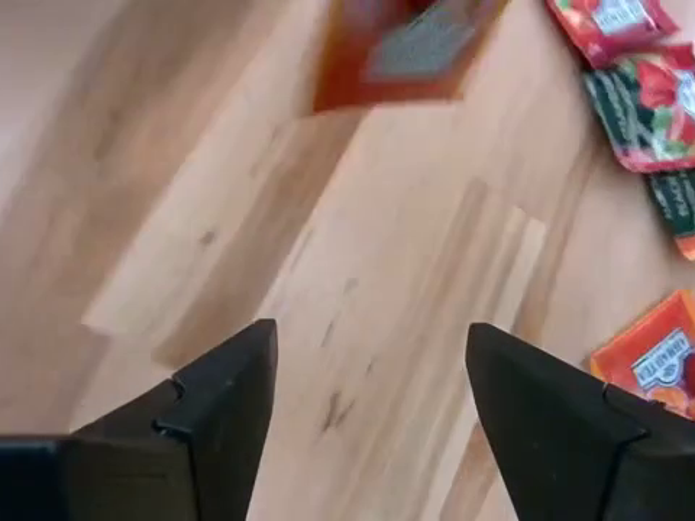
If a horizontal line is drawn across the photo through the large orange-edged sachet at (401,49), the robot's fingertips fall below it.
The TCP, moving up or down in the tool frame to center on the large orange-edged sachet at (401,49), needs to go 3 in up.
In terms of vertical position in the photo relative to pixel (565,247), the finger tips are further down.
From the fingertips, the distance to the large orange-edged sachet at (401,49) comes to 5 in.
